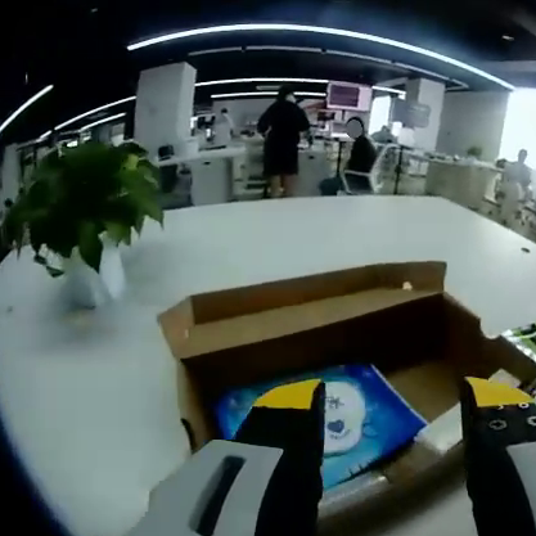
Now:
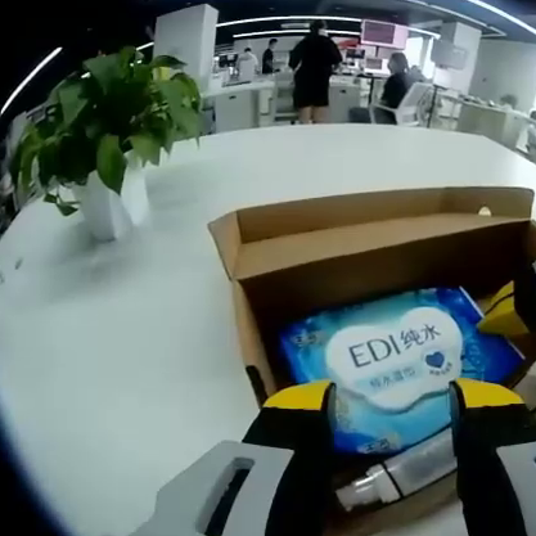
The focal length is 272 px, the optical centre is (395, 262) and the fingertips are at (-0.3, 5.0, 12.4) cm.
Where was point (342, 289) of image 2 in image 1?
[269, 365]
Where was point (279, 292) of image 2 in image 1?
[216, 368]
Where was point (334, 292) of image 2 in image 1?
[262, 368]
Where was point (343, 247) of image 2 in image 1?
[274, 329]
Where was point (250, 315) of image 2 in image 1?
[189, 387]
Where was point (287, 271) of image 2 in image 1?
[222, 352]
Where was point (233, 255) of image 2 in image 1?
[182, 336]
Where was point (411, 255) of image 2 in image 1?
[333, 333]
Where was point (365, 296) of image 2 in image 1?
[287, 371]
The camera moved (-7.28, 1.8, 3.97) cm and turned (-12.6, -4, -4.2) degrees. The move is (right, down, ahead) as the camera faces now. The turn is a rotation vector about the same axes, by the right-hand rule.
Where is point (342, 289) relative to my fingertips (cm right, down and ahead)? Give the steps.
Match in image 1: (269, 365)
Lens distortion: too large to triangulate
Estimated depth ≈ 19.7 cm
Right of the camera = (x - centre x) × depth / focal length = (342 - 395) × 19.7 / 272 = -3.8 cm
Down from the camera = (y - centre y) × depth / focal length = (289 - 262) × 19.7 / 272 = 2.0 cm
Offset = (right, down, depth) - fingertips = (-3.8, 2.0, 19.7) - (-0.3, 5.0, 12.4) = (-3.5, -3.0, 7.3) cm
Would the fingertips close on that exact spot? no
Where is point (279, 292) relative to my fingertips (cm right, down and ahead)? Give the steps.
Match in image 1: (216, 368)
Lens distortion: too large to triangulate
Estimated depth ≈ 16.8 cm
Right of the camera ≈ -7.7 cm
Down from the camera ≈ 2.0 cm
Offset = (right, down, depth) - fingertips = (-7.7, 2.0, 16.8) - (-0.3, 5.0, 12.4) = (-7.4, -3.0, 4.4) cm
Would the fingertips close on that exact spot? no
